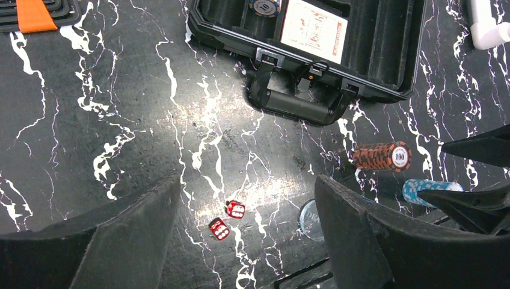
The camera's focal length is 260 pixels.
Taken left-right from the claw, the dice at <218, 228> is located 0.035 meters to the left.
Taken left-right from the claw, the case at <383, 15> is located 0.211 meters to the right.
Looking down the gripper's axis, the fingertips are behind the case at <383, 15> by 0.335 meters.
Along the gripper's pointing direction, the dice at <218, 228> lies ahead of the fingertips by 0.042 meters.
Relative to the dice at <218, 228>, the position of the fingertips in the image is higher.
